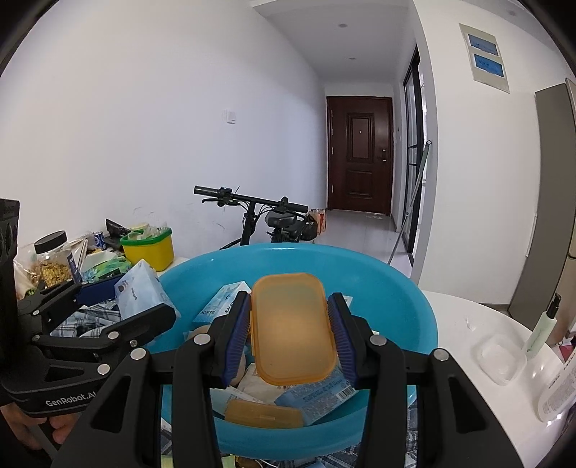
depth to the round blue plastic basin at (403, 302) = 0.233 metres
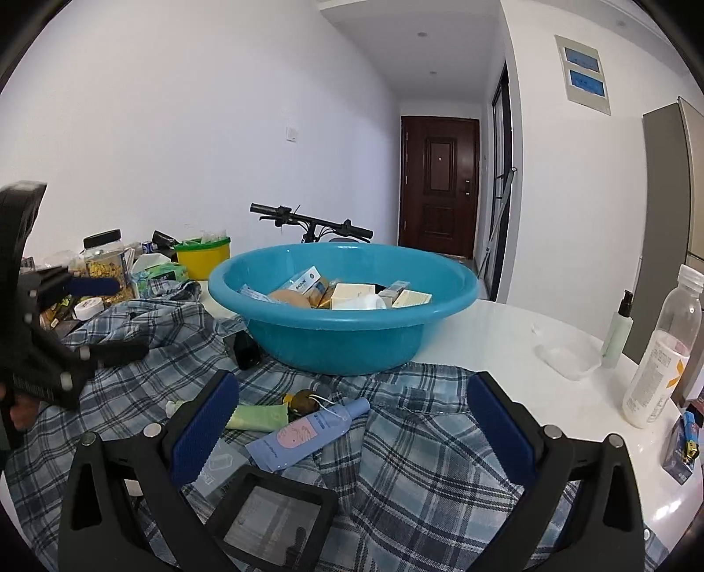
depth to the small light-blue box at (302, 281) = 0.416 metres
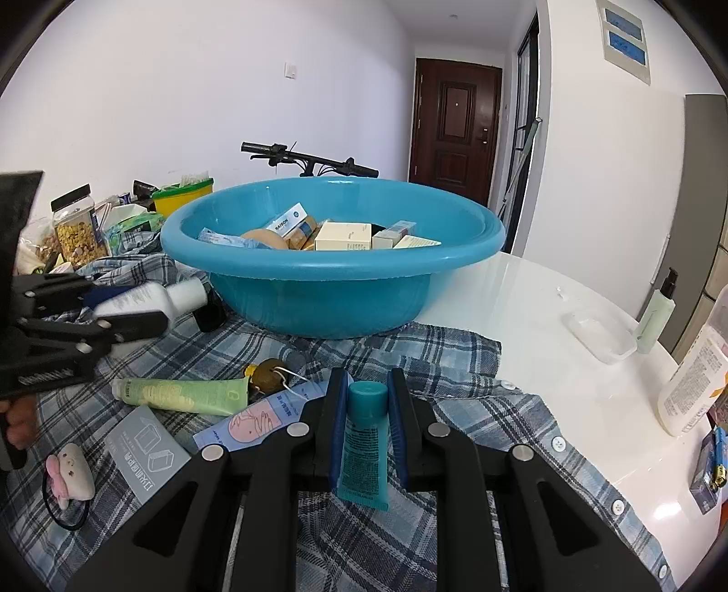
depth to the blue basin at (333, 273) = 0.135 metres
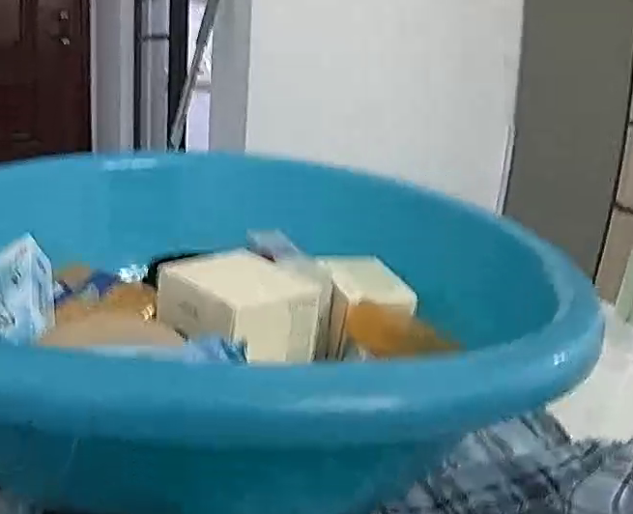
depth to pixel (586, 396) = 0.373 metres
